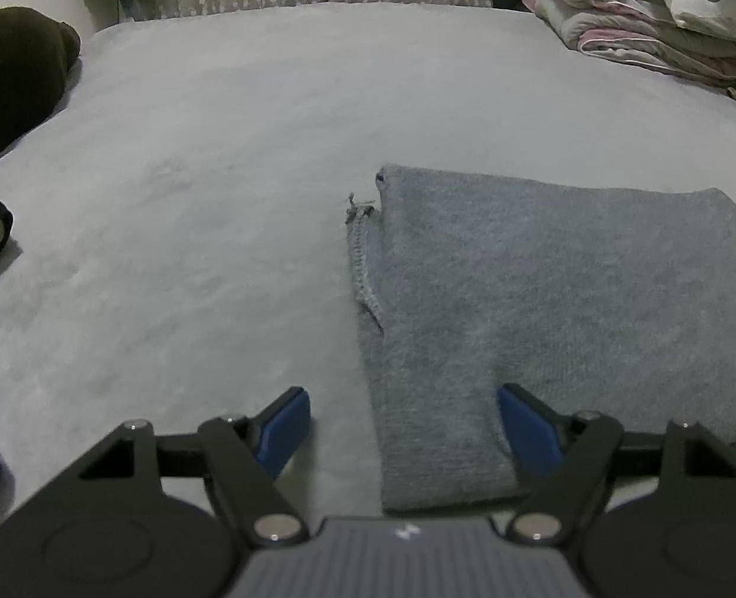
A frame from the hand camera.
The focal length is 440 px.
Estimate the distance that separates the surface at column 336, row 425 and the bed at pixel column 232, row 135. (Unit: mm) Roughly is fine. Leave out the unit. Answer: 310
which of the surface at column 316, row 471 and the bed at pixel column 232, row 135 does the camera see from farther away Answer: bed at pixel column 232, row 135
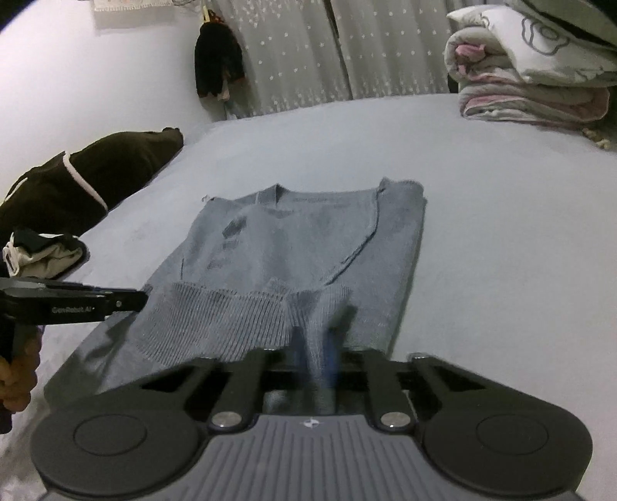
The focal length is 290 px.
Estimate the distance that separates the sweater at pixel column 301, row 239 and the surface at column 511, row 267. (Unit: mm) Roughly is fine. Leave out the unit. Answer: 191
which of the surface at column 189, row 320 and the sweater at pixel column 301, row 239 does the camera see from farther away Answer: sweater at pixel column 301, row 239
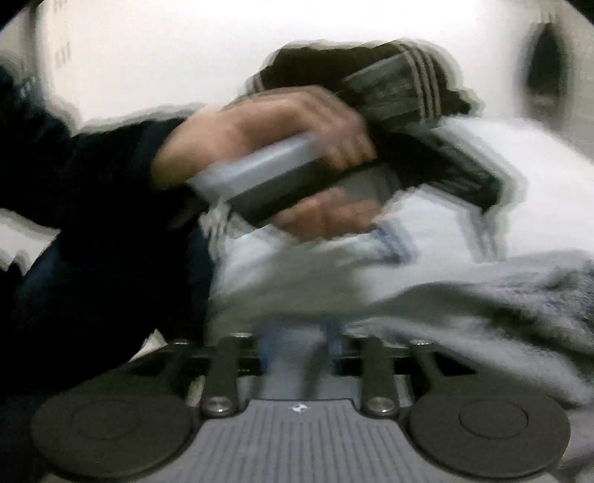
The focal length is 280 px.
Estimate the distance that separates the surface at column 426, row 177 and the surface at column 308, row 110. (Unit: mm) Roughly is fine. Leave out the unit. Answer: 72
which of the surface at column 426, row 177 and the surface at column 174, row 96 does the camera see from farther away Answer: surface at column 174, row 96
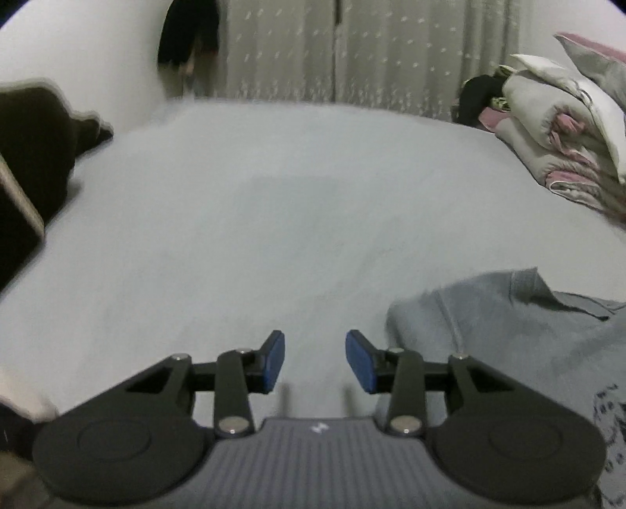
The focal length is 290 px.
Estimate the distance that separates the surface at column 257, row 368 and the pale grey bed sheet at pixel column 297, row 219. (Unit: mm) Roughly is fine. Leave out the unit. Answer: 284
which of the surface at column 257, row 368 and the pale grey bed sheet at pixel column 297, row 219 does the camera see from farther away Answer: pale grey bed sheet at pixel column 297, row 219
